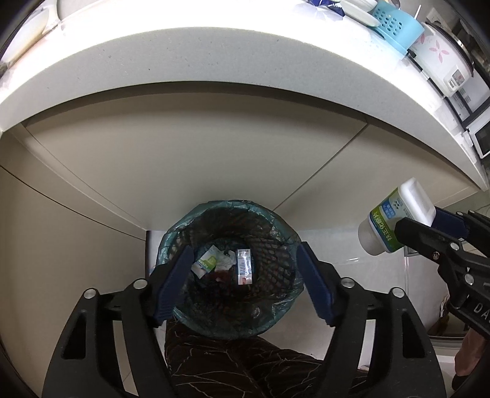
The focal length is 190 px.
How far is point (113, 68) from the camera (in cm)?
7.1
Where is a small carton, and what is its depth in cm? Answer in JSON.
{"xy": [244, 267], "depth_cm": 52.2}
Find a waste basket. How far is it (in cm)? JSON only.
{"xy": [276, 242], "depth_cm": 38.7}
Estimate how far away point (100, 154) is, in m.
0.182
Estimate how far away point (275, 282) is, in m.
0.403
